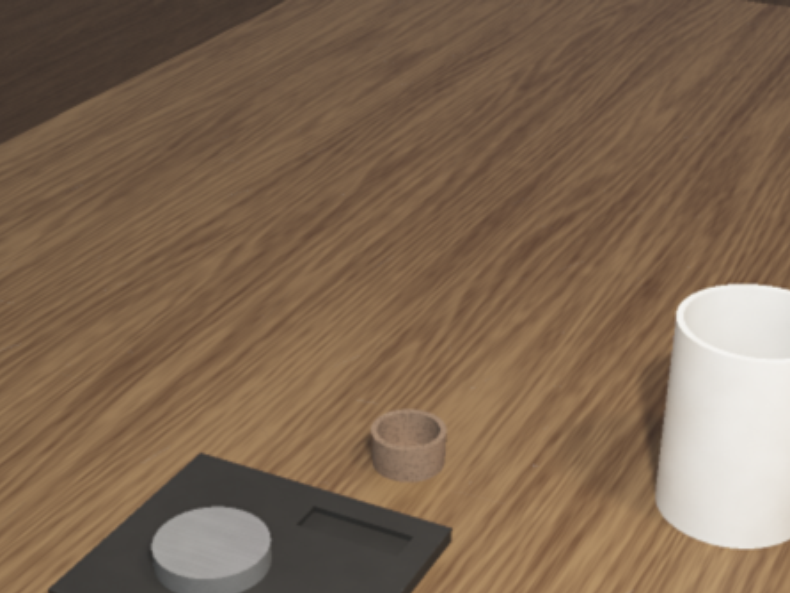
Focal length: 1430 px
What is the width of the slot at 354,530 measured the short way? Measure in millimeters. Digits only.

17

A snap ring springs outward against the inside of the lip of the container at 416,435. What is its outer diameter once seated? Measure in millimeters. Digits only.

32

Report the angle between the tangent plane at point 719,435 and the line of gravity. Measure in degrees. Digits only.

0

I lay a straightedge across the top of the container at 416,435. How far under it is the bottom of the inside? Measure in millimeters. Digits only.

18

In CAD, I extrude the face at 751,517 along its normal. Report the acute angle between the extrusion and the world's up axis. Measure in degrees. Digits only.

90

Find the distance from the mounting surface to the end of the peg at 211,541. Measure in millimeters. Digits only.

11

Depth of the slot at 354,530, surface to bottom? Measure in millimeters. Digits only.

3

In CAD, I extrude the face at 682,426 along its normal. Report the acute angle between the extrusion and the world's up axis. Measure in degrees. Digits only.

90

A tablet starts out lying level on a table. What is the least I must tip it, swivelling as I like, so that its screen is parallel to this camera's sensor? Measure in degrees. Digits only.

62

